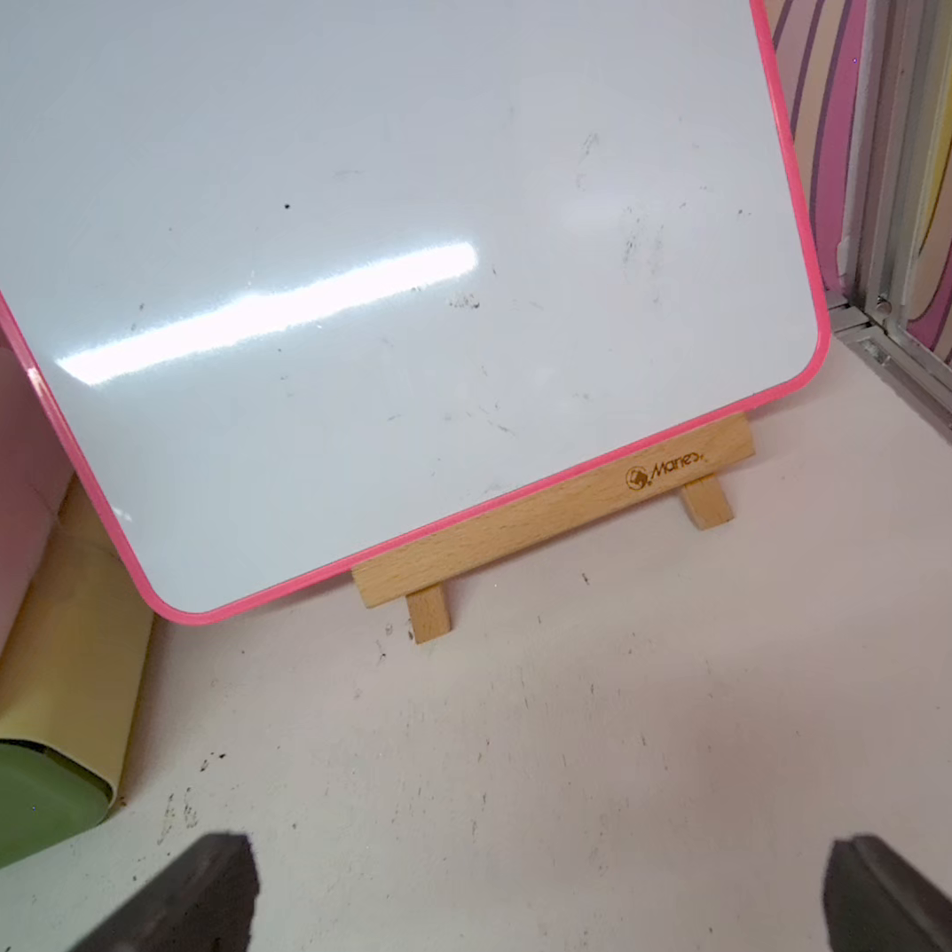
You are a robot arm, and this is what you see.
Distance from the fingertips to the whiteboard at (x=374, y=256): 0.24 m.
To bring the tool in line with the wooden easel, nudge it right.
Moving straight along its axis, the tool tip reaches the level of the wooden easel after 0.21 m.
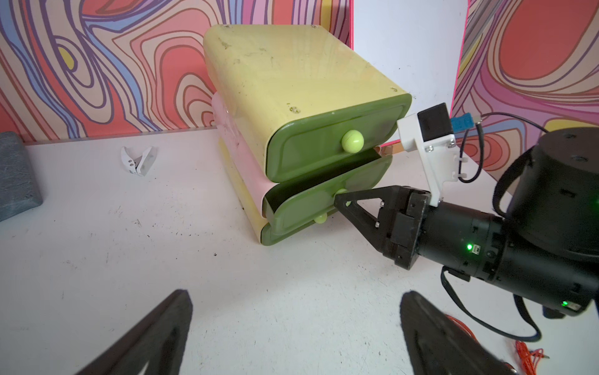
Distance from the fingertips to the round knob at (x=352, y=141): 0.17 m.
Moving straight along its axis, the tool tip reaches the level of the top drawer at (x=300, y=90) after 0.16 m.
